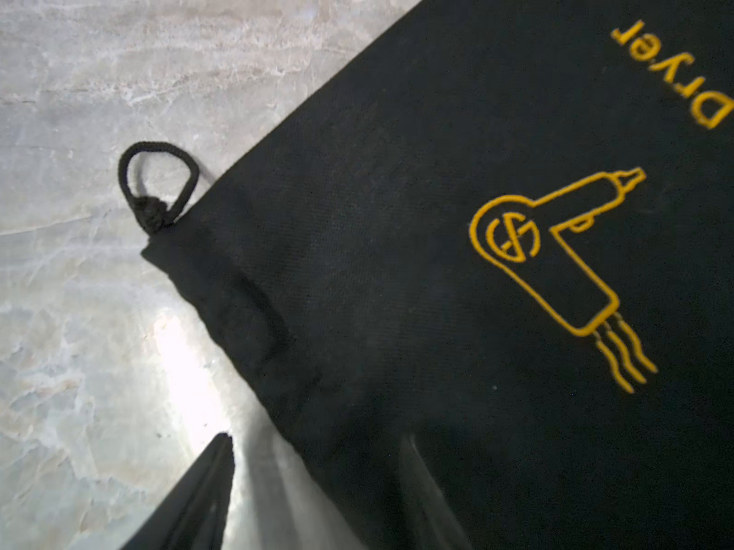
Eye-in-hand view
What distance separates the surface at column 282, row 144 from the surface at column 360, row 124?
[A] 8 cm [B] 3 cm [C] 5 cm [D] 12 cm
Answer: [B] 3 cm
Estimate depth: the surface at column 282, row 144.
[A] 6 cm [B] 27 cm [C] 58 cm [D] 12 cm
Answer: [D] 12 cm
Can you tell how far the surface at column 625, row 239 is from the camera?
[A] 7 cm [B] 4 cm [C] 12 cm [D] 3 cm
Answer: [C] 12 cm
